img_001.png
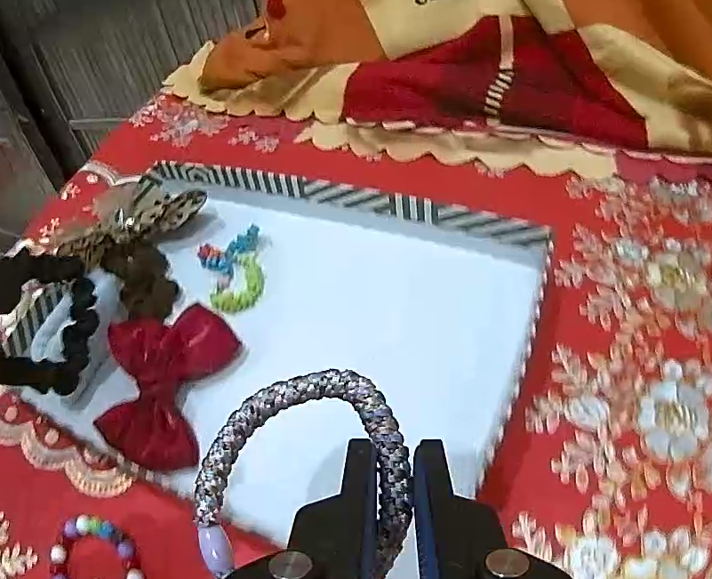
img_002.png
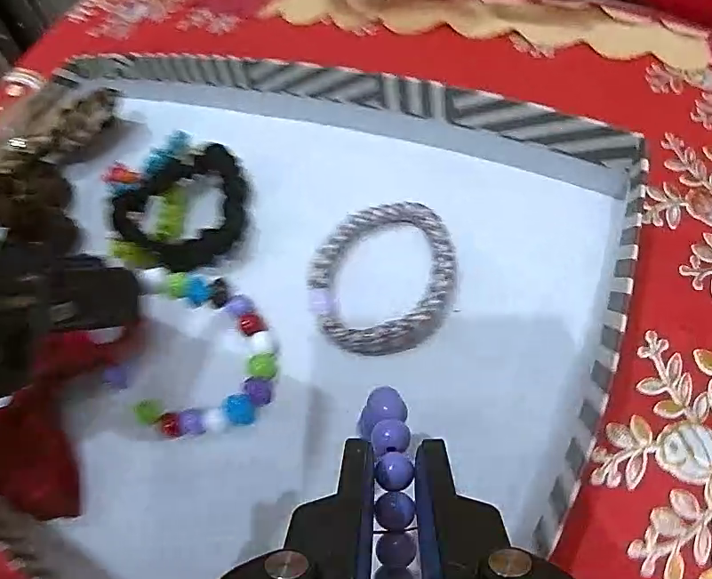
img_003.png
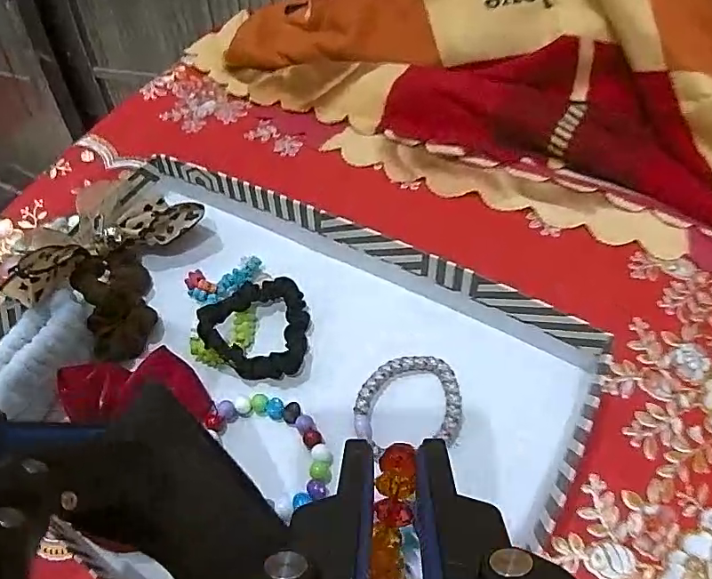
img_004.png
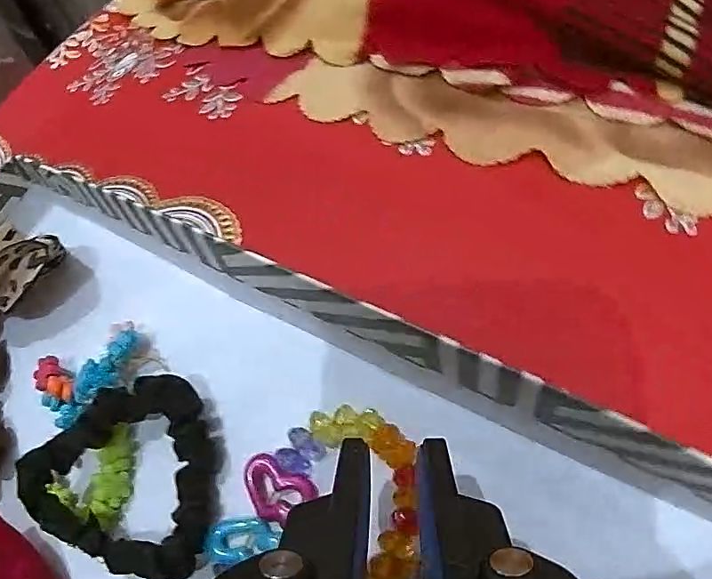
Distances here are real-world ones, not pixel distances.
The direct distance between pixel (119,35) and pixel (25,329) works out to 10 inches.
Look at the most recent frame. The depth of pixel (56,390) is 7 inches.
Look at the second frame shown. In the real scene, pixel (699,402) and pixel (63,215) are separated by 12 inches, point to point.
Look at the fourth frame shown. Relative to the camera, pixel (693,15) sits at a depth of 7 inches.
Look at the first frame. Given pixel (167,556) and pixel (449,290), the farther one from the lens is pixel (449,290).
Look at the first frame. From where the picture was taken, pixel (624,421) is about 11 inches away.
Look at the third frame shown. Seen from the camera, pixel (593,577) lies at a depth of 8 inches.
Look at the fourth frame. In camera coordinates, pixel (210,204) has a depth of 9 inches.
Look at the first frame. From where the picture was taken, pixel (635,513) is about 9 inches away.
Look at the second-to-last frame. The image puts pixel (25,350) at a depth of 10 inches.
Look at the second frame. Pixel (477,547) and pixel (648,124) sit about 9 inches from each other.
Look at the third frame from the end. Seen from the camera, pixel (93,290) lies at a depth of 6 inches.
